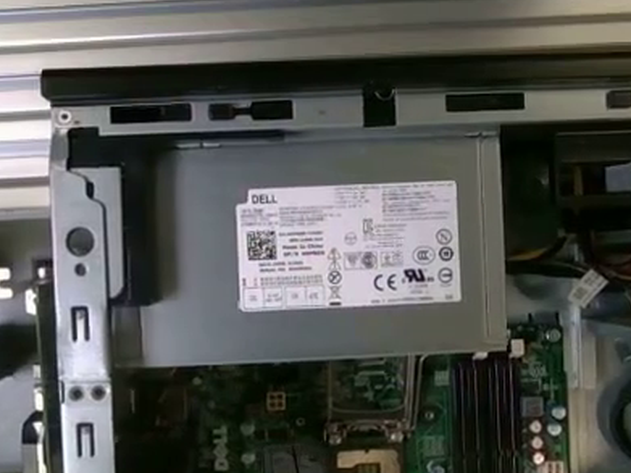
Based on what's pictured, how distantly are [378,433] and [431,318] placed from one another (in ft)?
0.534

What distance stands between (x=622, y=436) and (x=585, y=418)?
0.024 m

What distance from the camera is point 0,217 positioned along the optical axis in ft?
1.181

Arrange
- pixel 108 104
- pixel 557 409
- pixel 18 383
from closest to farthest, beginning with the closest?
1. pixel 108 104
2. pixel 18 383
3. pixel 557 409

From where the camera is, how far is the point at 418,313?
228 mm

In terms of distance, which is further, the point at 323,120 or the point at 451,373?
the point at 451,373

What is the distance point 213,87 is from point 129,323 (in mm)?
85

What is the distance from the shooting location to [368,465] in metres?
0.366

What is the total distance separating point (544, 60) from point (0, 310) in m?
0.306

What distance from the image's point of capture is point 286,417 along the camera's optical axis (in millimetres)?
361

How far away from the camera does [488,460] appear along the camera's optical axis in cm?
37.0

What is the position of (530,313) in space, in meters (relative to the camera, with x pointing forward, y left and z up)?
(0.390, -0.126, -0.046)

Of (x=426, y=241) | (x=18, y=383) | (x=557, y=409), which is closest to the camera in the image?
(x=426, y=241)

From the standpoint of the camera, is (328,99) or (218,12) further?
(218,12)

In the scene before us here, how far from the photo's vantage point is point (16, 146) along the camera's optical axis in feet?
1.194

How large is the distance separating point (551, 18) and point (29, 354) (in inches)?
14.48

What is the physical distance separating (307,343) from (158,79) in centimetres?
10.2

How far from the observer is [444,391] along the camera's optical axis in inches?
14.70

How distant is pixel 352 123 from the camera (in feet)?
0.714

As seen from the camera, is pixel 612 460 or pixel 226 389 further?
pixel 612 460

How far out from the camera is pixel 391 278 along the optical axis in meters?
0.227

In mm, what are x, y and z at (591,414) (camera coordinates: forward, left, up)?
(396, -166, -108)

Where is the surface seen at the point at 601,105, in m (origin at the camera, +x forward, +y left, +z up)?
(0.228, -0.096, 0.044)
